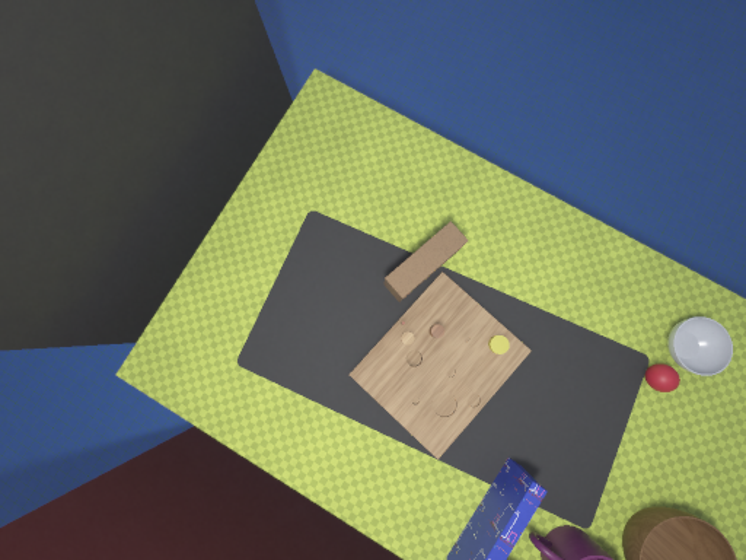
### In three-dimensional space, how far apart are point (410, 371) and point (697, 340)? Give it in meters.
0.43 m

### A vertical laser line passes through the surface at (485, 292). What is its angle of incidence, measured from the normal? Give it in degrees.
0 degrees

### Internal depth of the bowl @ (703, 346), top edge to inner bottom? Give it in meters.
0.03 m

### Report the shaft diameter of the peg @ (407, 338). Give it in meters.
0.02 m

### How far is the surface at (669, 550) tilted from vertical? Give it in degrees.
90 degrees

